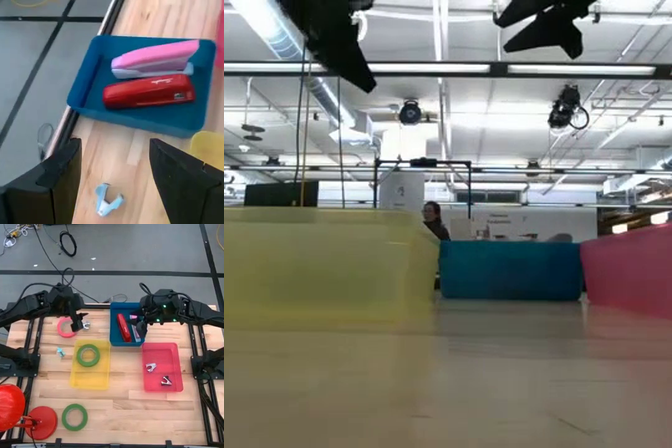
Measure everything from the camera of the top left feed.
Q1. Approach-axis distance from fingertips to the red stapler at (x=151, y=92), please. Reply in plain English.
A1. 27.2 cm.

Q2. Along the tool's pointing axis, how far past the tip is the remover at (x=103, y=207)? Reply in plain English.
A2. Approximately 17.9 cm.

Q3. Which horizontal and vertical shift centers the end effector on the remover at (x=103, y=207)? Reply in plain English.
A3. The offset is 0.3 cm to the left and 21.9 cm down.

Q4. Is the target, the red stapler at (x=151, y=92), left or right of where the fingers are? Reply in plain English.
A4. My answer: right.

